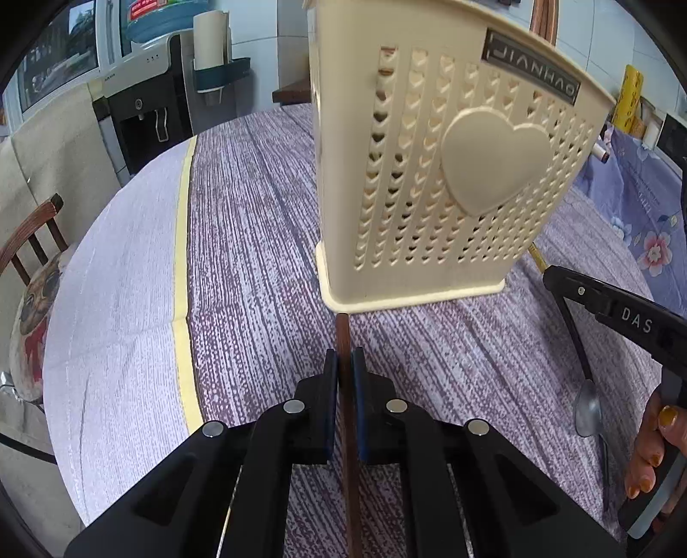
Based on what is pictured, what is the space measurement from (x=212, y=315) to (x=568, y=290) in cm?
22.9

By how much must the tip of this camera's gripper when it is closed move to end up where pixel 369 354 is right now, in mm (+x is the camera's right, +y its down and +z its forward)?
(14, 1, 7)

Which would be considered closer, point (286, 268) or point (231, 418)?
point (231, 418)

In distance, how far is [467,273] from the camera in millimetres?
144

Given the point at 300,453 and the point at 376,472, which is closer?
the point at 300,453

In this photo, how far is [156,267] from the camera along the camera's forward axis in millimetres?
165

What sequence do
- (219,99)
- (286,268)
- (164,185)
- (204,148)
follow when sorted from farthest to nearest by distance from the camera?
(219,99), (204,148), (164,185), (286,268)

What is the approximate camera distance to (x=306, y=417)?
0.08 m

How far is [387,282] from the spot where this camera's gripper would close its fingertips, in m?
0.04

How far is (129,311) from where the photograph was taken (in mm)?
140

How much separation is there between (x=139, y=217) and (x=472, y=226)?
287 mm

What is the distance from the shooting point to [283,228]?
193mm

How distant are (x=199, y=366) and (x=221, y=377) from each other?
0.02 meters

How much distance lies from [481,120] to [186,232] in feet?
0.71

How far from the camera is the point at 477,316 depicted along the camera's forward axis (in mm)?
153

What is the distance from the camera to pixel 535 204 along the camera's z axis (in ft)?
0.34

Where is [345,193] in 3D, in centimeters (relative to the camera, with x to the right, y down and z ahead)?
(0.0, -3.3, 8.9)

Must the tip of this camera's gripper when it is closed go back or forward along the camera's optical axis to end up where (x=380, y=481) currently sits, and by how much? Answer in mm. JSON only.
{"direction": "back", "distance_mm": 34}

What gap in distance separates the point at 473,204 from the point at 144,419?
19.8 cm

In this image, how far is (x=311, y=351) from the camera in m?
0.14

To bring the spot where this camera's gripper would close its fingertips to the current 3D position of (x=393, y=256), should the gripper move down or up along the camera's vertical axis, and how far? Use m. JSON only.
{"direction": "up", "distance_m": 0.050}

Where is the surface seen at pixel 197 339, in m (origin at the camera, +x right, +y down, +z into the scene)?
(-0.086, 0.030, 0.135)

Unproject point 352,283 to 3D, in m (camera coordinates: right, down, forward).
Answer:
(0.004, -0.002, 0.135)

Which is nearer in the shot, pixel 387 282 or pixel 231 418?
pixel 231 418

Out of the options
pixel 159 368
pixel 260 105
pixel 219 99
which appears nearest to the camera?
pixel 159 368

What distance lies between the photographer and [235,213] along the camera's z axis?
0.667ft

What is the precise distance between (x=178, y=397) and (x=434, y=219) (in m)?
0.15
